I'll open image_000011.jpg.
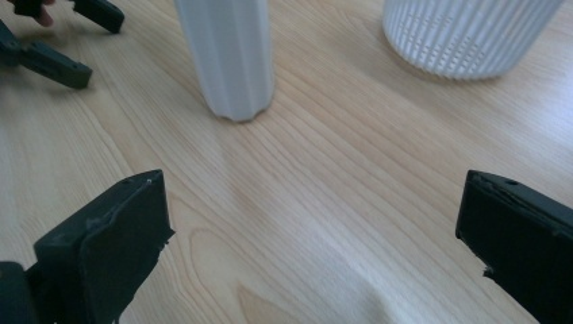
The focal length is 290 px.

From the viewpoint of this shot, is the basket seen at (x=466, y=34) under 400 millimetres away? yep
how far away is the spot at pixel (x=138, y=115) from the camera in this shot Depth: 226 millimetres.
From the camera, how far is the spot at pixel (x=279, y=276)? I'd say 151 millimetres.
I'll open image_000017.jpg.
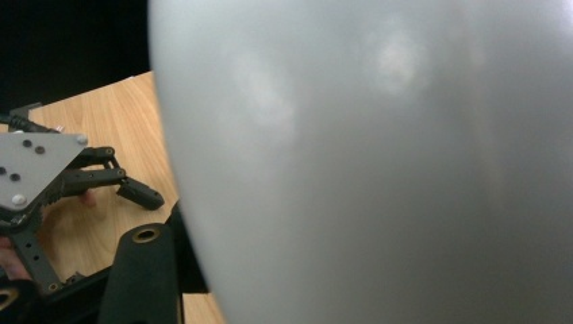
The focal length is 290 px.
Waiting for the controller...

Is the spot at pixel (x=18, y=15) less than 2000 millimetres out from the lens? yep
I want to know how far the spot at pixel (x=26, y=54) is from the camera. 960 millimetres.
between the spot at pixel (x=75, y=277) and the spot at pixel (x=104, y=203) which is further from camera Farther: the spot at pixel (x=104, y=203)
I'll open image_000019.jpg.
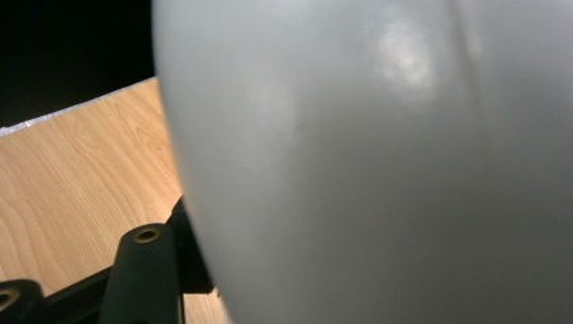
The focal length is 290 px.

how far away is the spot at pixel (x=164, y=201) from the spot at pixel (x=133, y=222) Approximately 40 millimetres.
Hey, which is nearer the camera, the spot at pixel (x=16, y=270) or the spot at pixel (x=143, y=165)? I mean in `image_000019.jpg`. The spot at pixel (x=16, y=270) is the nearer one.
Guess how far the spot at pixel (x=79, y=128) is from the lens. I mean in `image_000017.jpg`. It's 366 millimetres away.
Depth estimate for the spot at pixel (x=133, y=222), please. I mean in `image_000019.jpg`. 333 millimetres from the camera.
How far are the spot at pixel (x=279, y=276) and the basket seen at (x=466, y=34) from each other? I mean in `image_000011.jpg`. Roughly 198 millimetres in a straight line.
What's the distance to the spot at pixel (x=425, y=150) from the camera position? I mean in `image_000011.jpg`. 192 millimetres from the camera.
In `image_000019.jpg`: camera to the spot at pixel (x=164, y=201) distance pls I'd estimate 354 millimetres.
